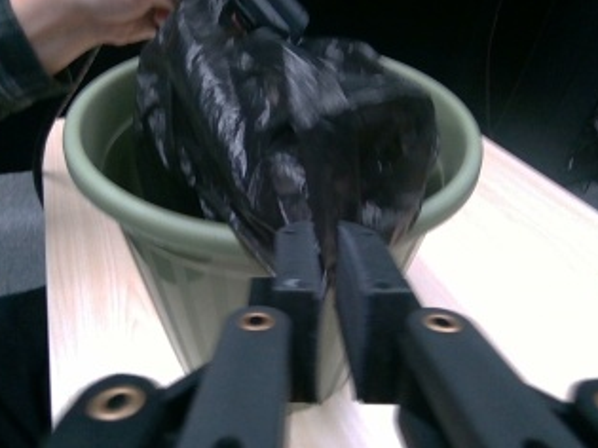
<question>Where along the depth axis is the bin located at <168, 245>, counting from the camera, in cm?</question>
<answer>Approx. 15.9 centimetres.</answer>
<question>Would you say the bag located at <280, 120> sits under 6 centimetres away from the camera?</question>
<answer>No.</answer>
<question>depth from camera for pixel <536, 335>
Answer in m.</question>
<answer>Approx. 0.368 metres.</answer>
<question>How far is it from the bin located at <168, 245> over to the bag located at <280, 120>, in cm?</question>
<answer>Approx. 6.8 centimetres.</answer>
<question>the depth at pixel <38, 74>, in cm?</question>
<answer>Approx. 33.2 centimetres.</answer>
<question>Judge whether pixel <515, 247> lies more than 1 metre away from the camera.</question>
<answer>No.</answer>
